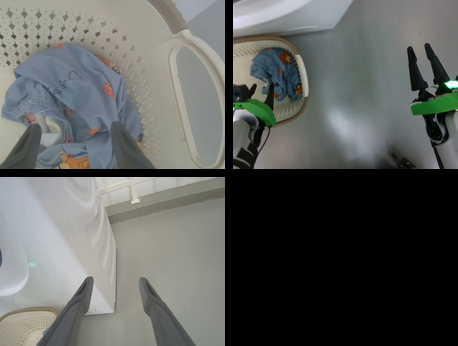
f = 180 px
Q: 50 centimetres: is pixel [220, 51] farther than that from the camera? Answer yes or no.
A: no
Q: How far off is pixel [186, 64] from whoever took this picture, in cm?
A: 31.2 centimetres
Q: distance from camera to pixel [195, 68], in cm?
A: 31.5 centimetres
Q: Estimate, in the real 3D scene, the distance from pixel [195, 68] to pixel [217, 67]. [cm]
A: 22.2 centimetres
